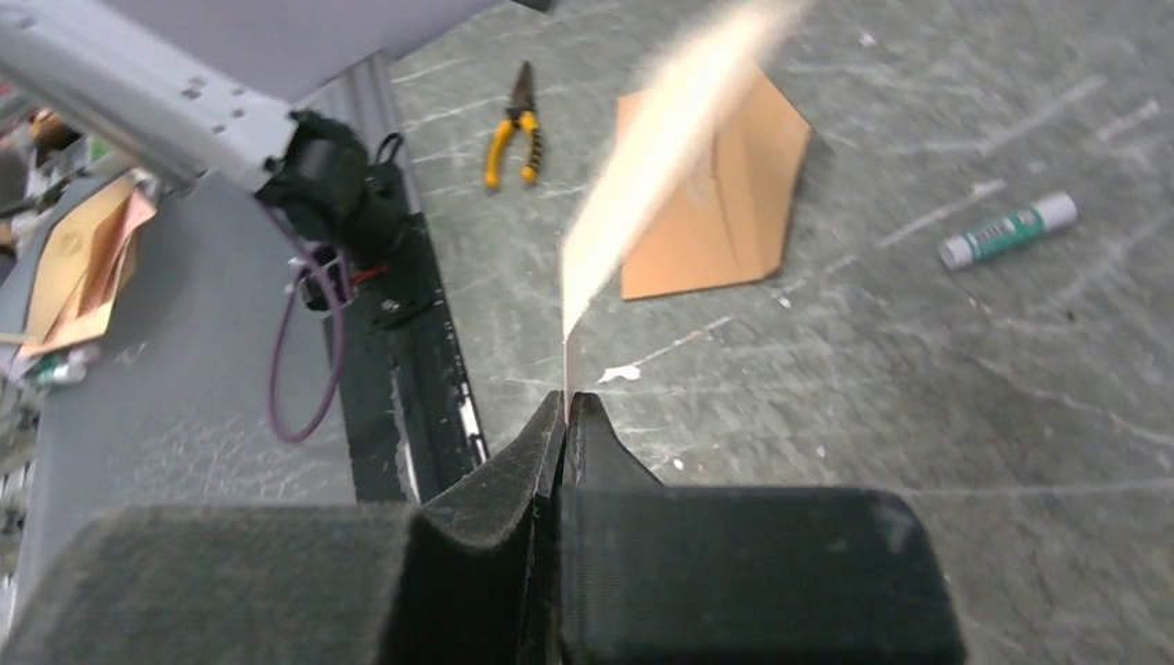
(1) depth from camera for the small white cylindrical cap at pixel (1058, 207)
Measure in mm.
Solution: About 393 mm.
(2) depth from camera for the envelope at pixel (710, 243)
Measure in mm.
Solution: About 483 mm.
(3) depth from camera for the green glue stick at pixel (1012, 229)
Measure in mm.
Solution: About 397 mm.
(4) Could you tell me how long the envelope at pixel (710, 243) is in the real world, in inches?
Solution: Roughly 6.5 in.
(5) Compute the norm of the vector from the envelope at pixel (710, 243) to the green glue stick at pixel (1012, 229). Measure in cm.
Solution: It's about 20.5 cm.
